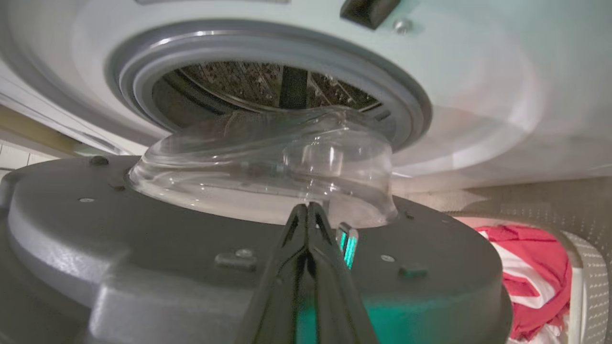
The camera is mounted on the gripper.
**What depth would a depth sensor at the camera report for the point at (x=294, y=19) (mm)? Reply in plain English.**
From the viewpoint of this photo, the point at (x=294, y=19) is 131 millimetres away.

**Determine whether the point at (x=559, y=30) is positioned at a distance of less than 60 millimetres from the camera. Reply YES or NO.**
NO

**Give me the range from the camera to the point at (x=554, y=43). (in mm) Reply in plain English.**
By my estimate, the point at (x=554, y=43) is 129 millimetres from the camera.

